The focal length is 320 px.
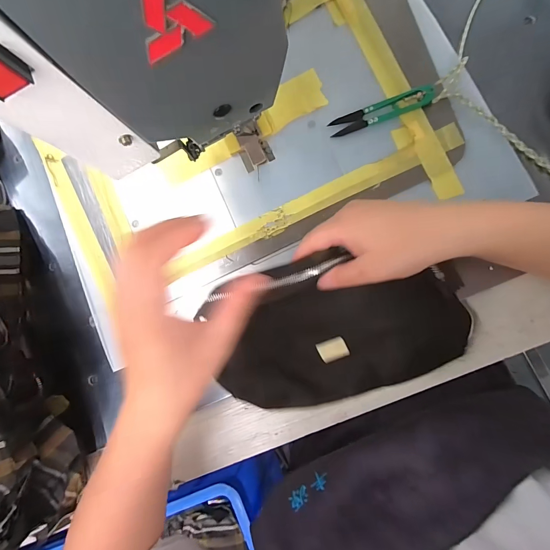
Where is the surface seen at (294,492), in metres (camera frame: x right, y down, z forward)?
(0.017, 0.188, 0.274)

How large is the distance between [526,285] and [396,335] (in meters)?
0.137

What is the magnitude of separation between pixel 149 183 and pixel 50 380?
0.934 ft

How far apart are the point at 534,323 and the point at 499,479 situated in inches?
6.73

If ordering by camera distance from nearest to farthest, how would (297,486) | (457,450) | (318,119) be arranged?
(457,450) < (297,486) < (318,119)

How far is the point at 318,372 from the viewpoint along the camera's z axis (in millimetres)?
327

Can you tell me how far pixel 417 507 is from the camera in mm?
229

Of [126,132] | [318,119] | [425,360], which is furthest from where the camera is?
[318,119]

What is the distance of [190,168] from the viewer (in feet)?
1.220

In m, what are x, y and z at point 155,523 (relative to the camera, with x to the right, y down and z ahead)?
(-0.109, 0.225, 0.287)

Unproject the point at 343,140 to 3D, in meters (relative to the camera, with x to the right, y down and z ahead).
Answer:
(0.074, -0.144, 0.340)

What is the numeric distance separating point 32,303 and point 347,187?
1.354 ft

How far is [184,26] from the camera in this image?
0.494 feet

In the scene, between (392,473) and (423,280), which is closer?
(392,473)

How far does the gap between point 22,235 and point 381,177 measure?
0.429 metres

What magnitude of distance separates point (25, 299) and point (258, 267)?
305 millimetres

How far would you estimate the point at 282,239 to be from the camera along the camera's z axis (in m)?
0.347

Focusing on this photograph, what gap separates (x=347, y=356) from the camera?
12.69 inches

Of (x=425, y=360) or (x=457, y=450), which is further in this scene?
(x=425, y=360)

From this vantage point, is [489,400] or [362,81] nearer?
[489,400]

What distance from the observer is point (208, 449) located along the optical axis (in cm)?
35.2

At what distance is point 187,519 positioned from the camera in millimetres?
587

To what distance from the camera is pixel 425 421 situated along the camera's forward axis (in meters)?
0.275
